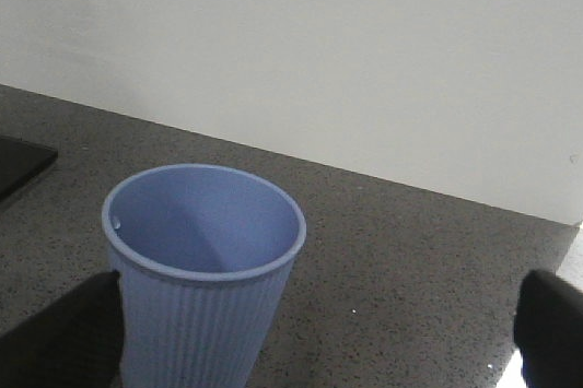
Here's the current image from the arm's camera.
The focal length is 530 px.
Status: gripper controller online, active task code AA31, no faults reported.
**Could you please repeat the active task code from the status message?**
AA31

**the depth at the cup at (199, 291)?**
7.7 inches.

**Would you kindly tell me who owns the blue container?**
I'm sorry, but I can't tell who owns it from the photo.

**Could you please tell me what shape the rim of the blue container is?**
Round

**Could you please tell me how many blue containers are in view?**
There is one blue container in view.

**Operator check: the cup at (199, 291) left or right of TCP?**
Left.

